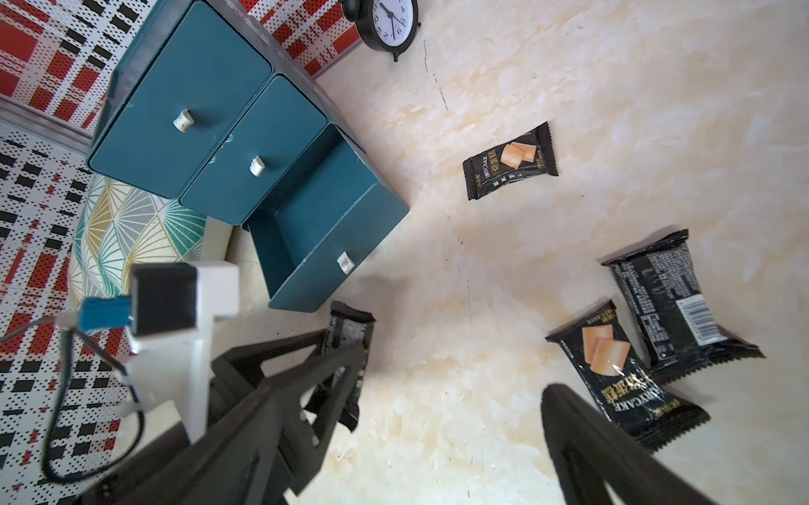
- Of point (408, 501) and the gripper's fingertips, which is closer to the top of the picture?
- the gripper's fingertips
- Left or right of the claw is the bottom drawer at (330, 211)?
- left
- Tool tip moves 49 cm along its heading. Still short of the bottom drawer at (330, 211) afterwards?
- nope
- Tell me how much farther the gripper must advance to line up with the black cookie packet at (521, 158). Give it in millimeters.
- 212 mm
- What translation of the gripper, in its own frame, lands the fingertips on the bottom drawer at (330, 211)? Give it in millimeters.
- left 113 mm / down 49 mm / forward 324 mm
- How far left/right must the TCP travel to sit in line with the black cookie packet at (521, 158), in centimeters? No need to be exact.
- right 11 cm
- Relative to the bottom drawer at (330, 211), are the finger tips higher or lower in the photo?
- lower
